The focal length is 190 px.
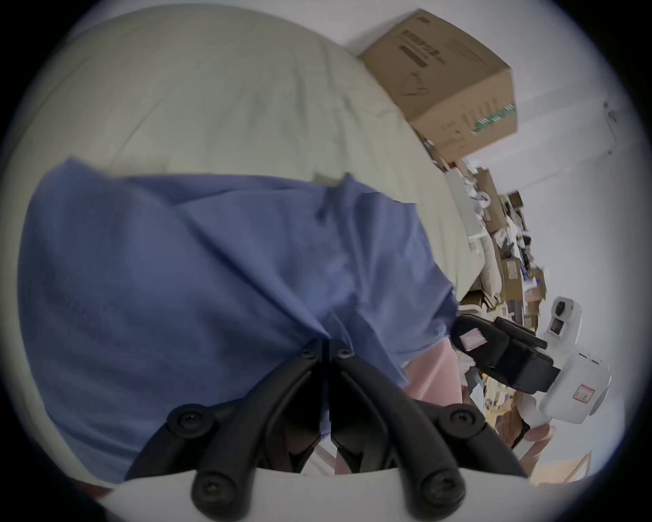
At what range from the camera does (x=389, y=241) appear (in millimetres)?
189

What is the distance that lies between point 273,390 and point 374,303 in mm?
119

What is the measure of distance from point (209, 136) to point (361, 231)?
0.156 metres

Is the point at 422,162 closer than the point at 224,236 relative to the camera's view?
No

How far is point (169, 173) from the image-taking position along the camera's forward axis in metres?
0.097

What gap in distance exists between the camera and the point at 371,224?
169 millimetres

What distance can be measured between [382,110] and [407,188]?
0.283 m

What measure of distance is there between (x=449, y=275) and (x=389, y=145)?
0.284 m

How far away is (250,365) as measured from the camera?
105mm

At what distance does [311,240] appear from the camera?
14.5 cm

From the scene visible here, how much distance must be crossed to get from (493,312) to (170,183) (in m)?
1.021

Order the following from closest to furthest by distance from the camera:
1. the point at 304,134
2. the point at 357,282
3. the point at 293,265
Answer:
the point at 293,265 → the point at 357,282 → the point at 304,134

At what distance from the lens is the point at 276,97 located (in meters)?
0.173

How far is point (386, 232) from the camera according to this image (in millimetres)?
187

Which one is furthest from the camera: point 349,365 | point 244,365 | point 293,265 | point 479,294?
point 479,294

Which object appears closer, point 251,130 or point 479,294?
point 251,130

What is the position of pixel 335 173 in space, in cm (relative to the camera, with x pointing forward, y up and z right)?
(19.6, 9.6, 1.0)

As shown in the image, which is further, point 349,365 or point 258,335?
point 258,335

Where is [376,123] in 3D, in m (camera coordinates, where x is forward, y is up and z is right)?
(0.322, 0.282, 0.102)

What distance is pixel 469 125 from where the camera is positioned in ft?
1.756

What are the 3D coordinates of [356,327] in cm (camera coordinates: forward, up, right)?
(14.5, -5.2, 2.4)

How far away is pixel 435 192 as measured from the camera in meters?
0.430

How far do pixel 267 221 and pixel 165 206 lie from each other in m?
0.072
